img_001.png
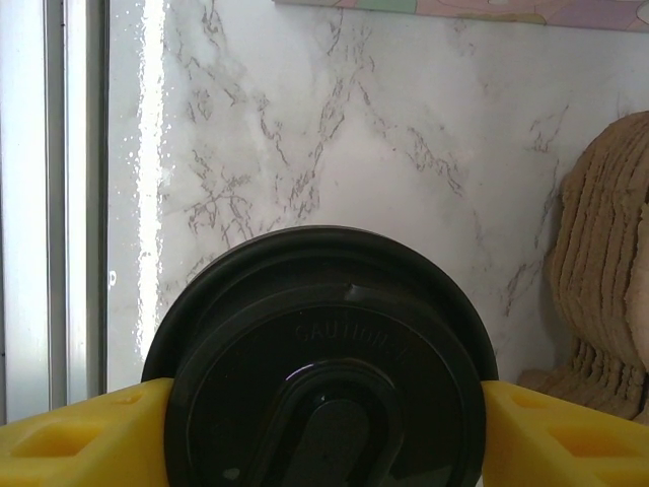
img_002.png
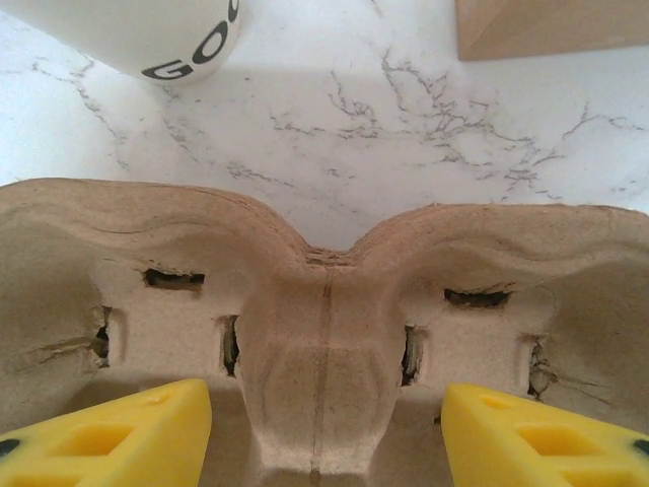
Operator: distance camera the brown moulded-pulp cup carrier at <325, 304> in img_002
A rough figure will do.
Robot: Approx. 10 cm
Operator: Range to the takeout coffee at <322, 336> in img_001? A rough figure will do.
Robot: Approx. 8 cm
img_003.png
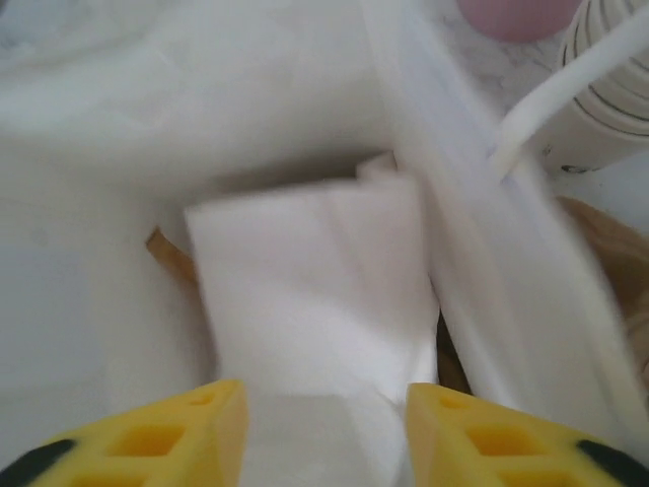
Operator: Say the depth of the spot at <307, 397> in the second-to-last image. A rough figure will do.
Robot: Approx. 11 cm
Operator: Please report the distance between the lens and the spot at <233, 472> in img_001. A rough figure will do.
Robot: Approx. 8 cm
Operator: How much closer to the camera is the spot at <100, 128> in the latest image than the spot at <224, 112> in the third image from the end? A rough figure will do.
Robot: 7 cm
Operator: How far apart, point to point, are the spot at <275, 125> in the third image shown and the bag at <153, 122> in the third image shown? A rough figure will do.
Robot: Approx. 4 cm
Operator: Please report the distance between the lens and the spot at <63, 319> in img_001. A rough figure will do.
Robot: Approx. 20 cm
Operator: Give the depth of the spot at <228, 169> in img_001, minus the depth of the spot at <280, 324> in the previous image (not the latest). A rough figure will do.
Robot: 9 cm
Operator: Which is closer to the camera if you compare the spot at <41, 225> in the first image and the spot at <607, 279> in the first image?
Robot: The spot at <607, 279> in the first image
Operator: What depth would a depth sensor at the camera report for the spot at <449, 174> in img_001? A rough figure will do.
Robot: Approx. 20 cm
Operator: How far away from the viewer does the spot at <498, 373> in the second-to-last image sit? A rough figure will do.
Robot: Approx. 14 cm
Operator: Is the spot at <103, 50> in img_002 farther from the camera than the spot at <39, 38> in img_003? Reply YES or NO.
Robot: NO
